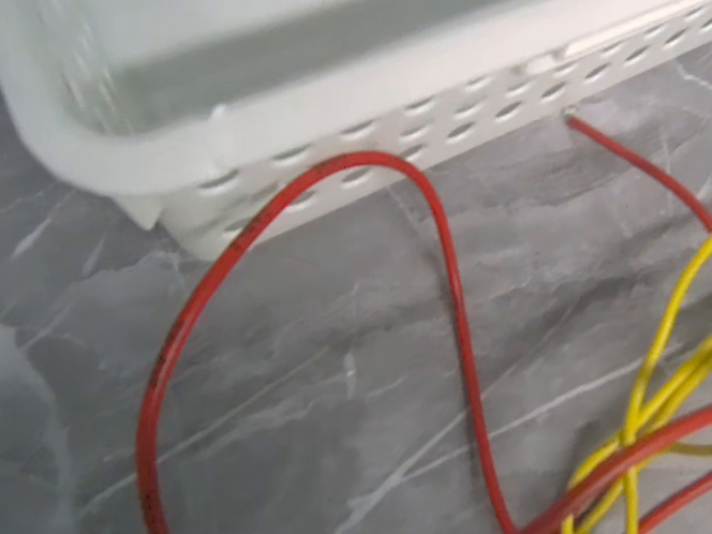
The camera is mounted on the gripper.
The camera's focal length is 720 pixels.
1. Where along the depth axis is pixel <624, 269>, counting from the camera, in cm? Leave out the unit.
20.3
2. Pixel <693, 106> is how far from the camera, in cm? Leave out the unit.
21.7
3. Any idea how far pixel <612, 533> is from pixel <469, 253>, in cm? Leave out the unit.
8.1
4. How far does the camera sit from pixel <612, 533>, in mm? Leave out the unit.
183
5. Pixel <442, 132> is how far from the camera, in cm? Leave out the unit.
18.8
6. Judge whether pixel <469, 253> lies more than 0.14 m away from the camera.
Yes
